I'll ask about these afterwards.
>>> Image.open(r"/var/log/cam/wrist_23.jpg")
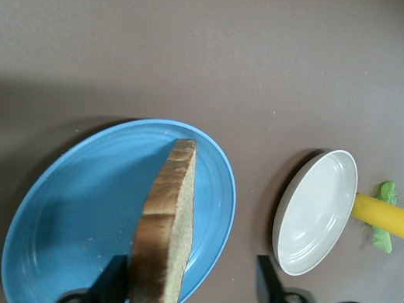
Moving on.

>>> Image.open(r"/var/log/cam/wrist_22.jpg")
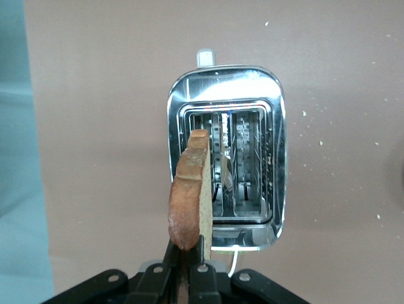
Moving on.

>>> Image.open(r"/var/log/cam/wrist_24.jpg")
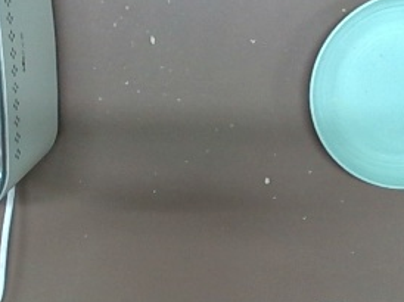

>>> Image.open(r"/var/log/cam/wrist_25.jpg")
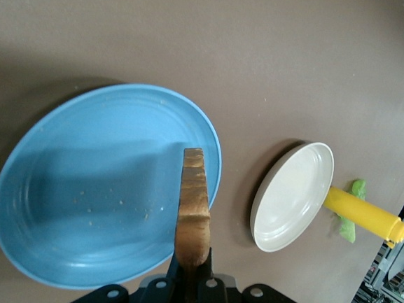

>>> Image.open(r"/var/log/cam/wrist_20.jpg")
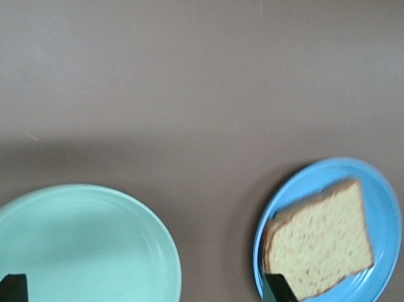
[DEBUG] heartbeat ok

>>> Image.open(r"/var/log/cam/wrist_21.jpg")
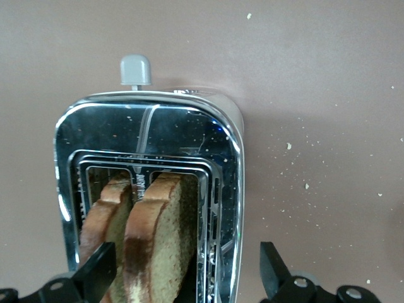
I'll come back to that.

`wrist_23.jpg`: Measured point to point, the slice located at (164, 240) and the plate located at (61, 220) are 4.8 in apart.
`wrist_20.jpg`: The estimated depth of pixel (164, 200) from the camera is 15.9 in.
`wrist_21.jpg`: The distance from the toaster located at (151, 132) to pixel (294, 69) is 9.2 in.
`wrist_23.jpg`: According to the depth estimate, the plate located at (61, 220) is 8.9 in from the camera.
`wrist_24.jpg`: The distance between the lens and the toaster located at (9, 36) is 16.5 in.
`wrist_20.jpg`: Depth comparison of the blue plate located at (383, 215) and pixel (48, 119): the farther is the blue plate located at (383, 215).
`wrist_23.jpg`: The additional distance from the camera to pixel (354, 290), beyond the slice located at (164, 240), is 24.0 in.
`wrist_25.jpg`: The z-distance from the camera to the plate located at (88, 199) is 9.6 in.
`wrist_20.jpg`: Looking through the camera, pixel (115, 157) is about 14.8 in away.
